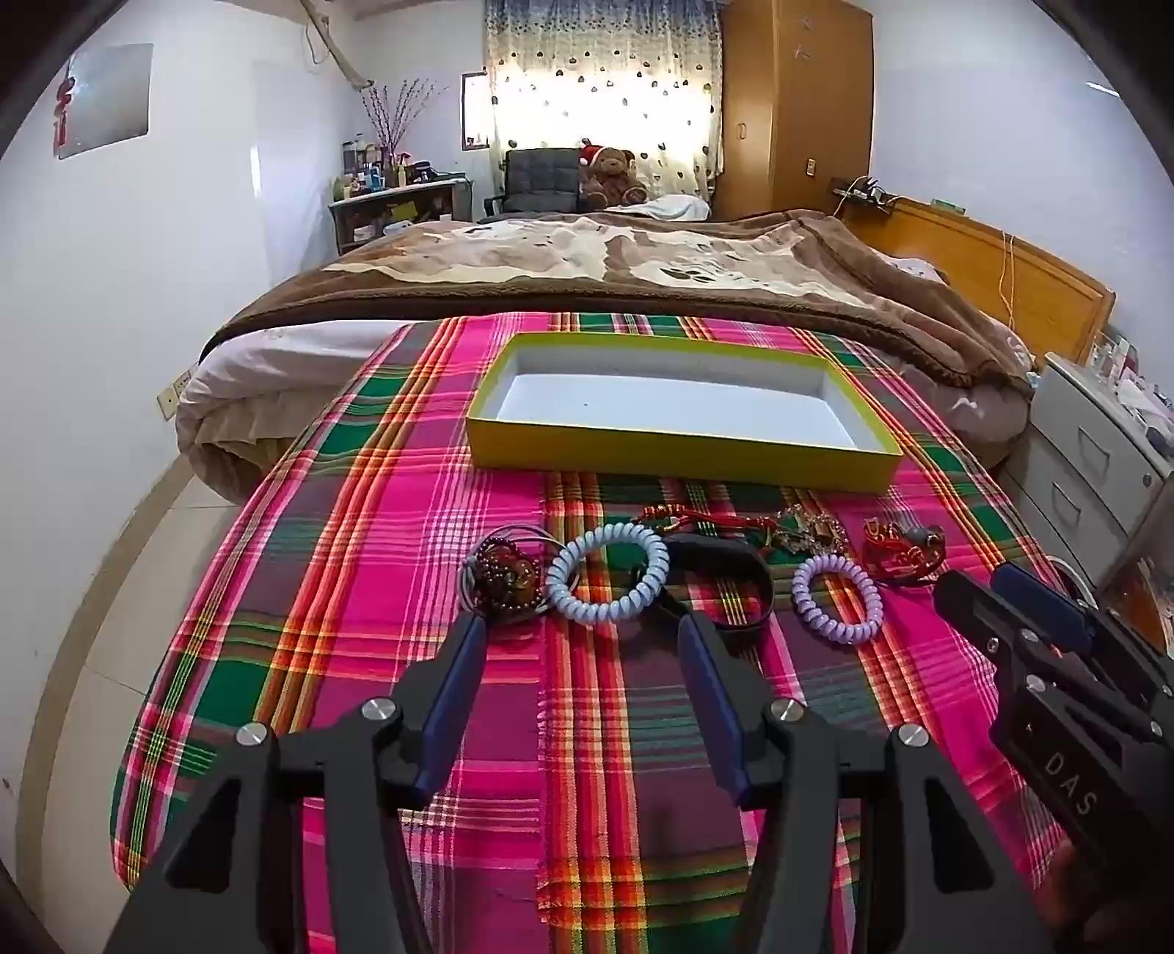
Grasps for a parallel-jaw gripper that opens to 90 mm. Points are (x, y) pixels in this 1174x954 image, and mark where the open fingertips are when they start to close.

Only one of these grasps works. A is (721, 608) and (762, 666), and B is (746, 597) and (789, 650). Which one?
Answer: A

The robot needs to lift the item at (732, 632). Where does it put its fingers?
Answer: [[732, 611], [762, 660]]

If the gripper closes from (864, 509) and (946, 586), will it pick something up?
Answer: Yes

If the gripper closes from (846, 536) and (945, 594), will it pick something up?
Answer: No

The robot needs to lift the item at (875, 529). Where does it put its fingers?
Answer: [[876, 512], [944, 594]]

